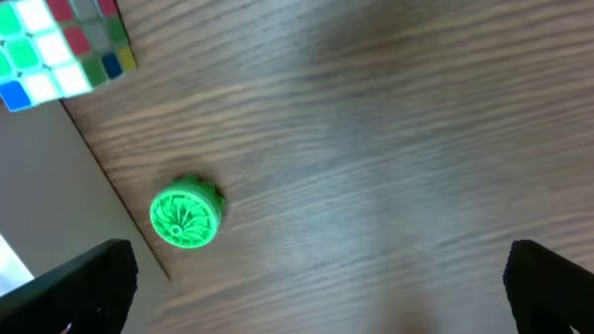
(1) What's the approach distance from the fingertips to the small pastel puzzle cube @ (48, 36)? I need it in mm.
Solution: 136 millimetres
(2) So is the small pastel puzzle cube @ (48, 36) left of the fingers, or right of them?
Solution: Left
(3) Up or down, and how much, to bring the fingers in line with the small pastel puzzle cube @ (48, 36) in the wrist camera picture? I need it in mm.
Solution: Up 25 millimetres
